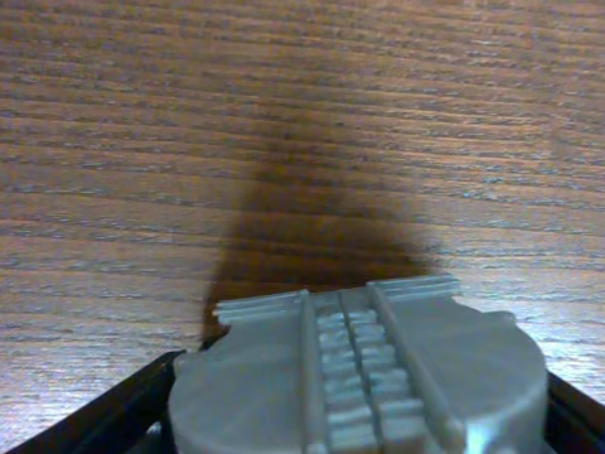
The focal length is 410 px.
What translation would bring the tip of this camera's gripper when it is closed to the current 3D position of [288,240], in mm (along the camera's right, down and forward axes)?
(-12, -31, 10)

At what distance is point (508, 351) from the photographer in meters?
0.067

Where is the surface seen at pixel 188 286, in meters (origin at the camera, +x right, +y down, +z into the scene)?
(-0.029, 0.015, 0.108)

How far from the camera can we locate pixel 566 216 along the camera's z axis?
0.105 meters

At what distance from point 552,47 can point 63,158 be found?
12.3 centimetres

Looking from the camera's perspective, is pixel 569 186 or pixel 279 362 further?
pixel 569 186

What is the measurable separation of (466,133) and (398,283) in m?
0.042

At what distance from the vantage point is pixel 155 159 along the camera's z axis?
0.338 ft

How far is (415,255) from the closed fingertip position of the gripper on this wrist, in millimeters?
35

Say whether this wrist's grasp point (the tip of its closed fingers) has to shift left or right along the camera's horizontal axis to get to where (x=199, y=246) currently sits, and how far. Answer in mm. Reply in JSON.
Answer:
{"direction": "left", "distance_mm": 34}

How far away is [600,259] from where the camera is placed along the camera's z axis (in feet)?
0.349

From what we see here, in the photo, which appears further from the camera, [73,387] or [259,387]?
[73,387]

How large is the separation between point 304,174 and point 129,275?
0.051m

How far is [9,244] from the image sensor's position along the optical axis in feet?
0.350

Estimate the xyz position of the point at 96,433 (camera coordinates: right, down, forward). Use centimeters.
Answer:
(-3.1, 3.1, 6.5)

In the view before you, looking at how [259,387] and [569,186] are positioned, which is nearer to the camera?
[259,387]

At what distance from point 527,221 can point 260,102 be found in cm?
7.6

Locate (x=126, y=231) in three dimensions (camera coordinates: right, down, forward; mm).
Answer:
(-43, 1, 106)

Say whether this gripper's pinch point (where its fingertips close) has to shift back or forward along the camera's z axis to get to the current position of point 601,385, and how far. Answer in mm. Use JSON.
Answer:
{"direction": "forward", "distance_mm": 18}

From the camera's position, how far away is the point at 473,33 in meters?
0.097

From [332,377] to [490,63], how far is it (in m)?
0.084

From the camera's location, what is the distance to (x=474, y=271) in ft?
0.349

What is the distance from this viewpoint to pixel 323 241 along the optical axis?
105 mm

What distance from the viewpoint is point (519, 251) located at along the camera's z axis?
0.106 m
